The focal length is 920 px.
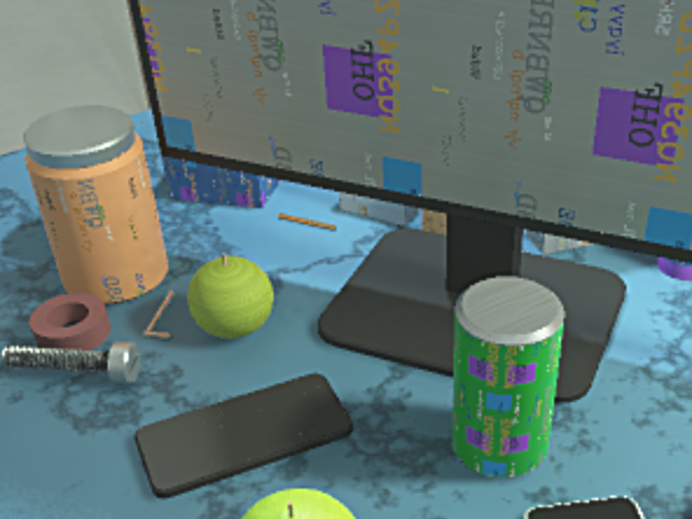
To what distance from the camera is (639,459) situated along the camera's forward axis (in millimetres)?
601

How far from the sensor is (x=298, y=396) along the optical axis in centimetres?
66.1

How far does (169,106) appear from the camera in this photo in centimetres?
76.4

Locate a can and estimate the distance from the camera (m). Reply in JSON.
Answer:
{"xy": [506, 375], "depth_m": 0.539}

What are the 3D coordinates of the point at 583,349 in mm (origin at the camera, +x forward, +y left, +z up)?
(682, -179, -68)

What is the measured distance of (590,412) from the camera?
0.64 metres

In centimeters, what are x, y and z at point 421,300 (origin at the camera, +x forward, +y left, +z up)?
(74.4, -6.2, -3.4)

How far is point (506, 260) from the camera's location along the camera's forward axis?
0.71m

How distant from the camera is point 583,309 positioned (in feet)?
2.37

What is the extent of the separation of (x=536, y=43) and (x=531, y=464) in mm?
272

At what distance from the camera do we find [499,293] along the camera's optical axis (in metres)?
0.56

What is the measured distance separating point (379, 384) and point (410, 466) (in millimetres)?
85

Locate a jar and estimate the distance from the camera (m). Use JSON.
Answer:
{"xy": [97, 202], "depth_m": 0.720}

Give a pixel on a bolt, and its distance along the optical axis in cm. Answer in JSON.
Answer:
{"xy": [80, 361], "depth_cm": 68.9}

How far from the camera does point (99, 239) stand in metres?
0.74
